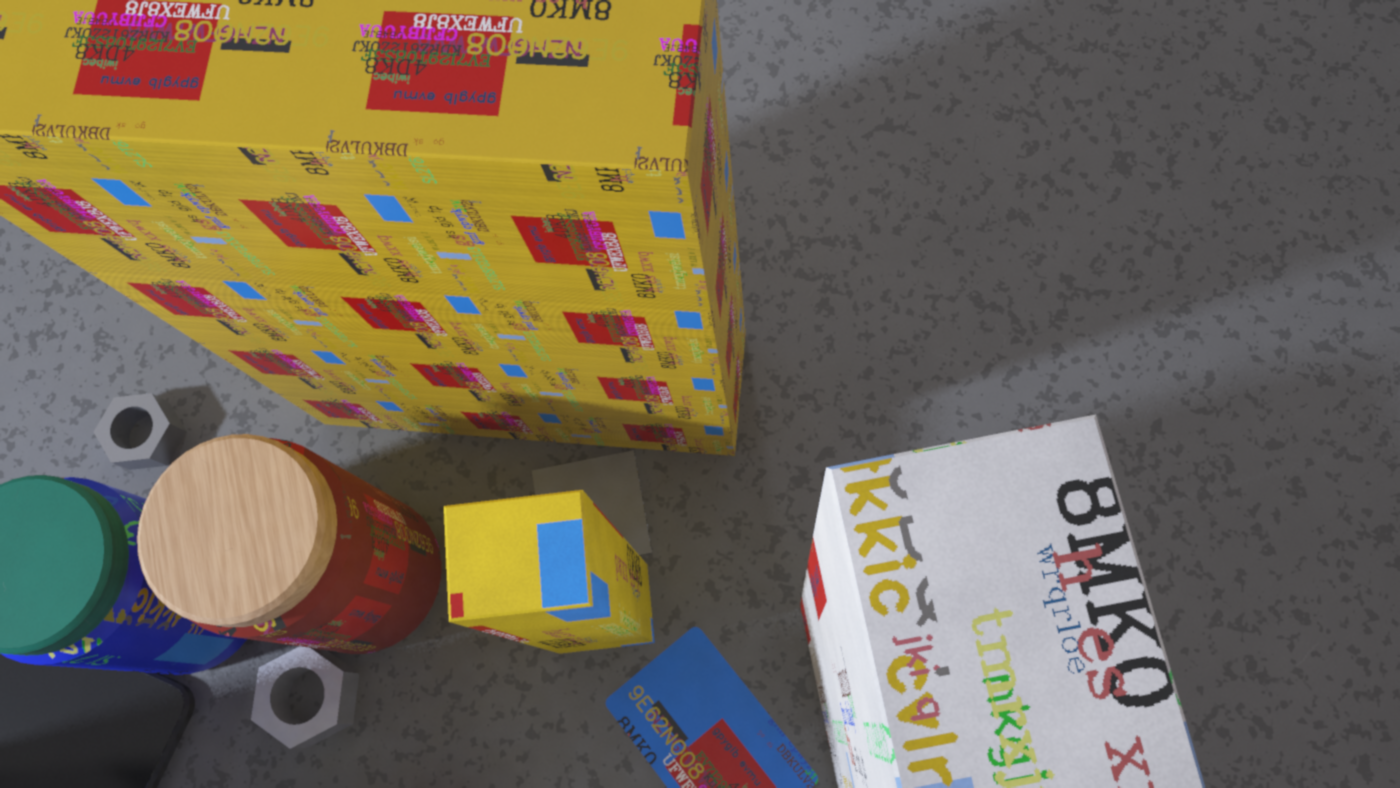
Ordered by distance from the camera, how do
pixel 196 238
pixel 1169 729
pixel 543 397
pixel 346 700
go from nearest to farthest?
pixel 1169 729, pixel 196 238, pixel 543 397, pixel 346 700

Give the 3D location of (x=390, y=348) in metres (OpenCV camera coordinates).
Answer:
(-0.113, -0.017, 0.419)

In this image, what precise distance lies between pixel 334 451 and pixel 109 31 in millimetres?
302

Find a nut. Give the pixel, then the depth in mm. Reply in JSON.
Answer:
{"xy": [278, 691], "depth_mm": 513}

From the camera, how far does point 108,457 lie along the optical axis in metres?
0.543

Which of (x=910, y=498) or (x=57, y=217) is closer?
(x=910, y=498)

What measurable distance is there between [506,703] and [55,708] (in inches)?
8.08

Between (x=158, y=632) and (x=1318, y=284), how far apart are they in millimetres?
535

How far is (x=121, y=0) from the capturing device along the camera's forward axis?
280 millimetres

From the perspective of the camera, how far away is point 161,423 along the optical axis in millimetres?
546

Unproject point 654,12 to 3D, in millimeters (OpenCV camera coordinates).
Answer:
(-11, -89, 269)

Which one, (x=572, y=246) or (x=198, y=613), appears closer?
(x=572, y=246)

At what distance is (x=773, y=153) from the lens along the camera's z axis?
582 mm

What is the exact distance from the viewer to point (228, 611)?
39.3 centimetres

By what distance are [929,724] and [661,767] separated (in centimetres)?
31.0

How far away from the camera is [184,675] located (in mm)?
530

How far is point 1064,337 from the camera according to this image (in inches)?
21.50

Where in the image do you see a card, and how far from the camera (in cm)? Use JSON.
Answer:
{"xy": [705, 723], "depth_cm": 50.9}

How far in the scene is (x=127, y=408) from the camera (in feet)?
1.806
